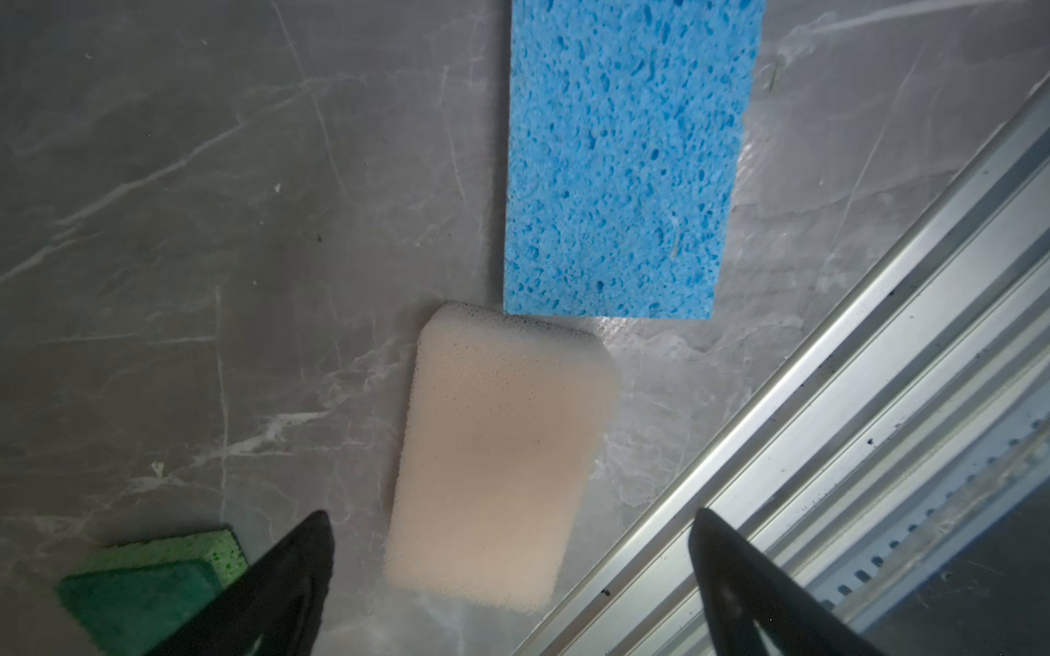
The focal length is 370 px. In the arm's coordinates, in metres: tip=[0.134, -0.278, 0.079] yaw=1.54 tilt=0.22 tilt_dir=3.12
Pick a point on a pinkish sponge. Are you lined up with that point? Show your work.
Pinkish sponge: pixel (494, 460)
Spot straight below the gripper: (514, 444)
Gap right in the image ~ -0.007 m
Gap up in the image ~ -0.006 m
Image right, in the arm's axes = (cos(yaw), sin(yaw)) = (cos(1.54), sin(1.54)) = (0.031, 1.000)
Image up, in the arm's axes = (-sin(yaw), cos(yaw)) = (-1.000, 0.031)
Move = gap right * image right + gap up * image up = -0.007 * (0.031, 1.000) + (-0.006) * (-1.000, 0.031) = (0.006, -0.007) m
New position = tip + move = (0.134, -0.278) + (0.006, -0.007) = (0.140, -0.285) m
Length of the move = sqrt(0.006**2 + (-0.007)**2) = 0.009 m
Lined up (within 0.02 m)? 0.009 < 0.02, so yes
